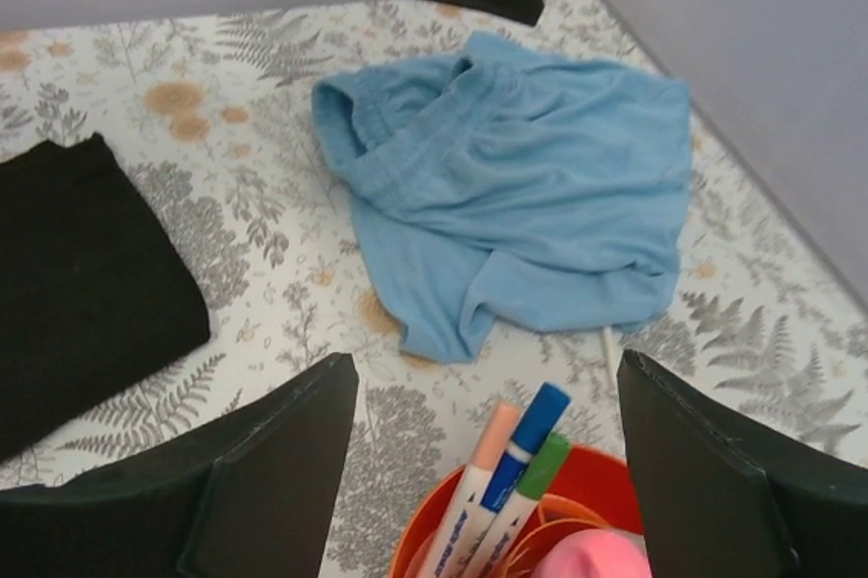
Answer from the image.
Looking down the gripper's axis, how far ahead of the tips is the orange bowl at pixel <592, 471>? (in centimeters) Roughly 4.1 centimeters ahead of the tips.
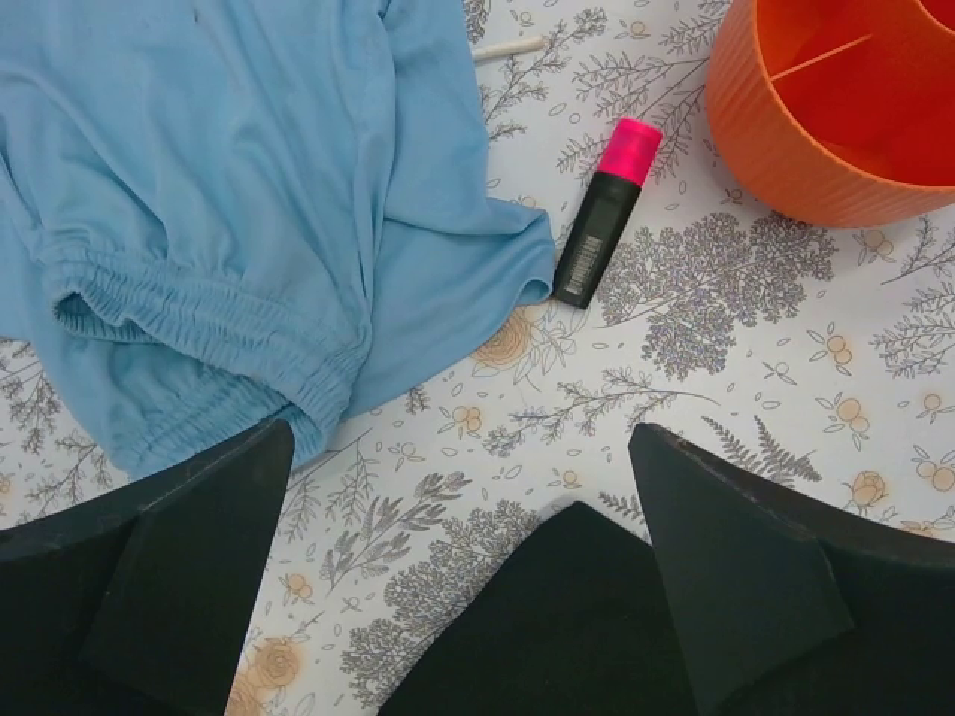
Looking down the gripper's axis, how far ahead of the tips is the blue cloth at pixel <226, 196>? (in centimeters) Roughly 19.9 centimeters ahead of the tips.
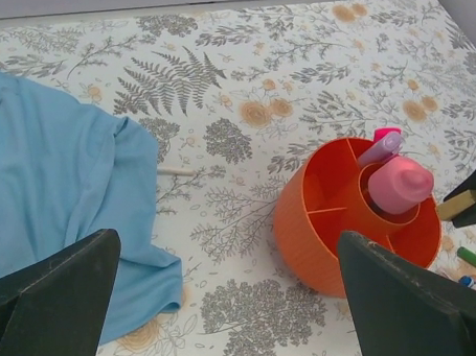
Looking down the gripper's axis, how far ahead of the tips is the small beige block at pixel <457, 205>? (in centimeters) Roughly 11.5 centimeters ahead of the tips.
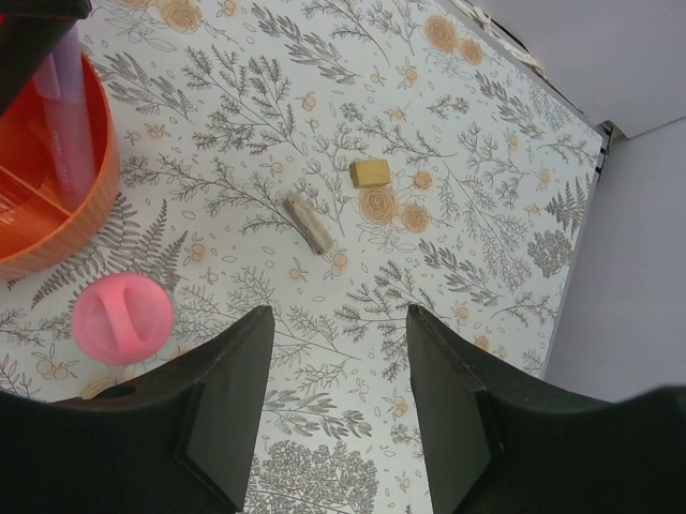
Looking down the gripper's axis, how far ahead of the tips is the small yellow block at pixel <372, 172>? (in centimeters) Roughly 21.8 centimeters ahead of the tips.
